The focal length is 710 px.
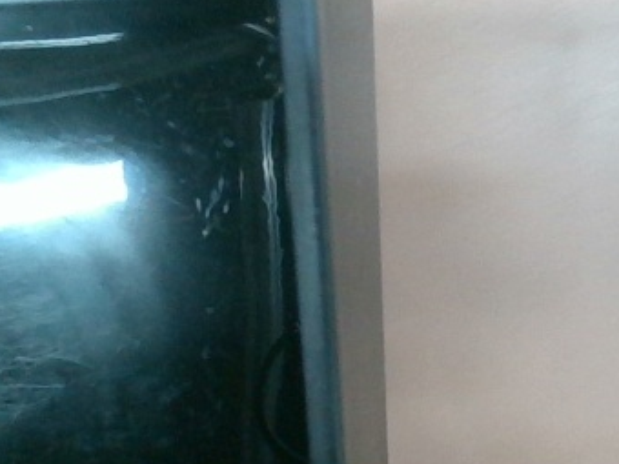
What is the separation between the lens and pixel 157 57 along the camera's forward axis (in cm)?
18.7

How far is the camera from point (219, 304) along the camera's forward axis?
0.617ft

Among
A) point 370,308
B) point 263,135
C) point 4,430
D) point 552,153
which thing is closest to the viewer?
point 370,308

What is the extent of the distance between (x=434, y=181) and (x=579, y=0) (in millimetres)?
112

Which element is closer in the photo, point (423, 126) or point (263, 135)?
point (263, 135)

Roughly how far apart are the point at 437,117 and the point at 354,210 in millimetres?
263

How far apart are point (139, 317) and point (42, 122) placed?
0.055m

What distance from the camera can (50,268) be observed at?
19.6cm

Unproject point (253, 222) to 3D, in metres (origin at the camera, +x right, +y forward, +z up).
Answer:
(-0.013, 0.184, 0.002)

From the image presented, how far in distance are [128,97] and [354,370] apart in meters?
0.116

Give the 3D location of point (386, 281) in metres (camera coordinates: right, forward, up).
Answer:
(0.041, 0.373, -0.026)

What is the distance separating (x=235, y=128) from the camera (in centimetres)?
18.3

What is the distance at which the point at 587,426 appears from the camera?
0.361 meters

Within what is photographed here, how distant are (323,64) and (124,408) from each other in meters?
0.140

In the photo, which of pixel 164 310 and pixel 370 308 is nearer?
pixel 370 308

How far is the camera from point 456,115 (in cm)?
35.3

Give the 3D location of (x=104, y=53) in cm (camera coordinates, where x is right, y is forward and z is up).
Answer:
(-5.0, 18.9, 4.4)

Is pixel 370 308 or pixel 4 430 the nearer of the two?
pixel 370 308

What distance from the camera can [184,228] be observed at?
189 millimetres

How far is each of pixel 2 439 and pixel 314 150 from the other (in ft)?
0.531

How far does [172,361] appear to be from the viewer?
0.630ft

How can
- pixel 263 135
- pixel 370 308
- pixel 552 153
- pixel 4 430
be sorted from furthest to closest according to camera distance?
pixel 552 153 → pixel 4 430 → pixel 263 135 → pixel 370 308

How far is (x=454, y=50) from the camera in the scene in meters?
0.349
